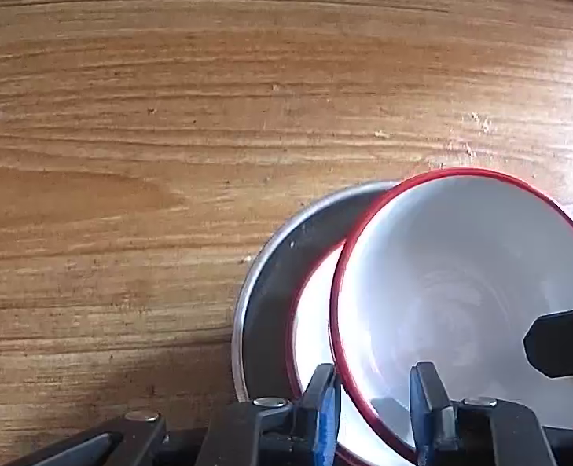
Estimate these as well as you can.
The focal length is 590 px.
distance camera point [18, 416]
[m] Format: JSON
Answer:
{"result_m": 0.206}
Point [255, 177] is less than 0.2 meters from camera, true? Format: JSON
Answer:
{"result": false}
Estimate the distance that separates point [347, 137] and point [60, 265]. [m] Format: JSON
Answer:
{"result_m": 0.148}
From this vantage point, how far off is point [347, 137] in m? Format: JSON
Answer:
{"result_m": 0.286}
I'm trying to figure out if point [178, 219] or point [42, 351] is closer to the camera. Which? Format: JSON
Answer:
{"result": "point [42, 351]"}
Which is the more distant of point [388, 110] and point [60, 265]? Format: JSON
Answer:
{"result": "point [388, 110]"}
Not the pixel distance, the real one: how far is point [18, 416] from point [388, 110] in m? Format: JSON
Answer:
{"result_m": 0.227}
